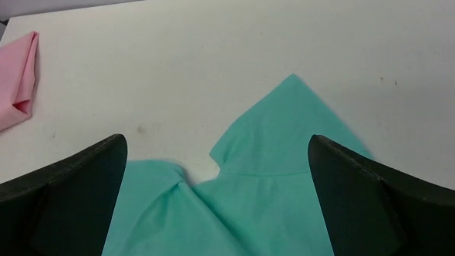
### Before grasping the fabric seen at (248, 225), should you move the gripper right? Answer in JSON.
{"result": true}

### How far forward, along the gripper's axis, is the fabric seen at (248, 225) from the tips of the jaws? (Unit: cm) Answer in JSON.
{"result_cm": 3.9}

